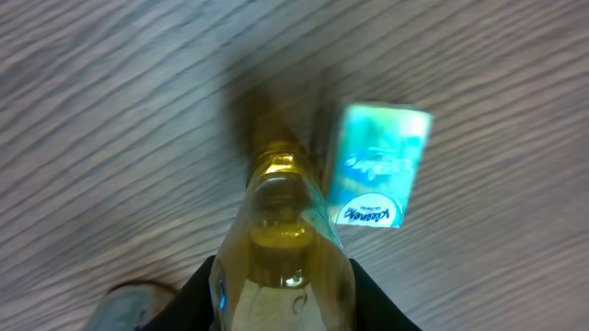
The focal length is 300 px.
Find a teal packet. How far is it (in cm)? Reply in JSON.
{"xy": [375, 153], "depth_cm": 16.9}
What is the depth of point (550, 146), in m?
0.210
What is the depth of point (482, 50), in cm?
18.2
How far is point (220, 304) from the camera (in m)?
0.066
